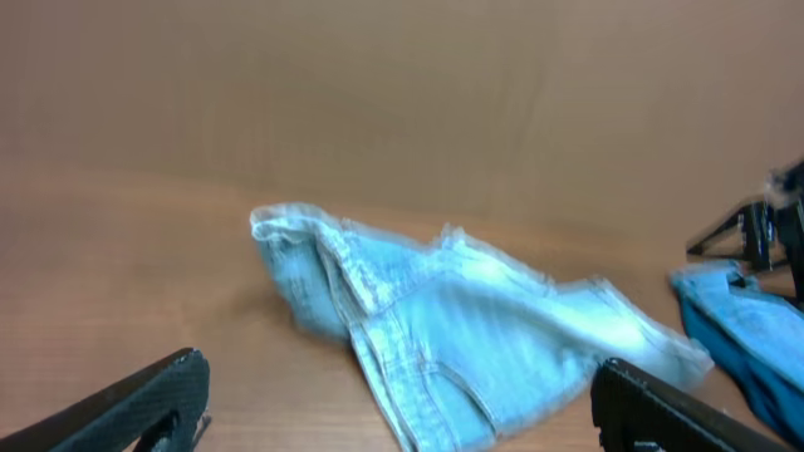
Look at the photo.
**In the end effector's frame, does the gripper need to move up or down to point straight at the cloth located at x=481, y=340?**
Down

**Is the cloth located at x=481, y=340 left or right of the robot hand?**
Right

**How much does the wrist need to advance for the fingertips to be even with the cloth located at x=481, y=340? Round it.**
33 centimeters

